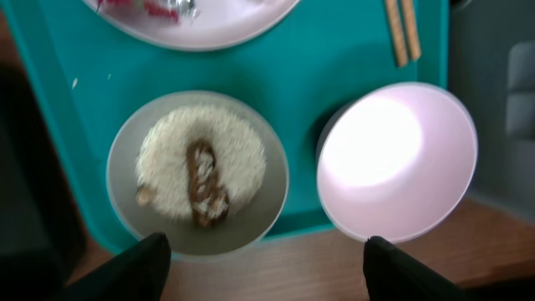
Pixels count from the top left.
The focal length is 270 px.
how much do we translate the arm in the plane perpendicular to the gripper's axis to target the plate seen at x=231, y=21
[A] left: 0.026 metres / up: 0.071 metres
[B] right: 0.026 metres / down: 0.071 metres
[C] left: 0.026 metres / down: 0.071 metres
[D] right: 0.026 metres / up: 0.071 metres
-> A
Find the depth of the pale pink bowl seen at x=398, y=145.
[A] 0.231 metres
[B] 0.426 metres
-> A
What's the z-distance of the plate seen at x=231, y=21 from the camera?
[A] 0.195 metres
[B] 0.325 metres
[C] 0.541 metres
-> A
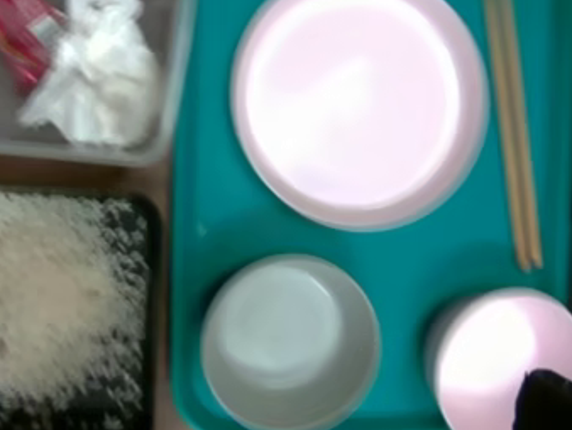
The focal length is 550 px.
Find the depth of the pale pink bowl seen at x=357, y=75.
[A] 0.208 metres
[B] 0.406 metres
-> B
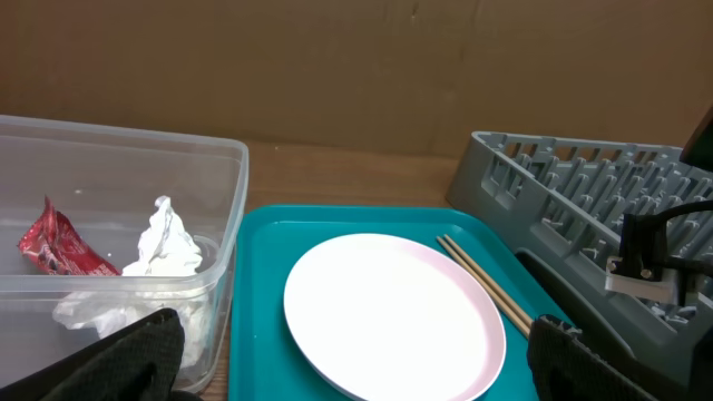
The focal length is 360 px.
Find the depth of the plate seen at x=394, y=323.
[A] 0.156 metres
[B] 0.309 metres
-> B
